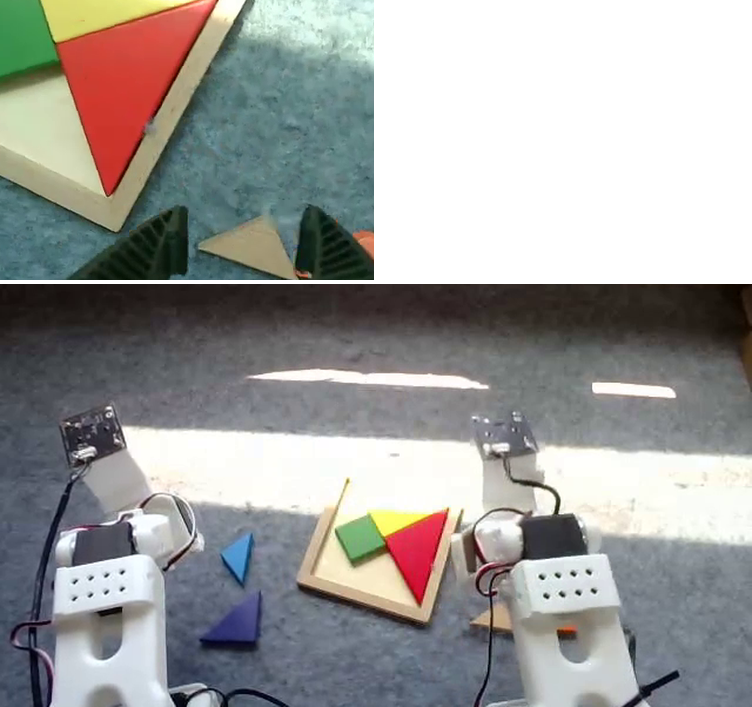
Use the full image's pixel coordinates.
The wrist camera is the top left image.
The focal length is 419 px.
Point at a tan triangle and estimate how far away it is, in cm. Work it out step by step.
Pixel: (252, 245)
Opposite edges: (248, 266), (265, 216)
Size in the image = sqrt((265 - 248)^2 + (266 - 216)^2) = 53 px
Physical size: about 2.4 cm
Depth = focal length * physical size / size in the image = 419 * 2.4 / 53 = 19.0 cm
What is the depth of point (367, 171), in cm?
18.8
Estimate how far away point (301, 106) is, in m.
0.18
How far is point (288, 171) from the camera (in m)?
0.19
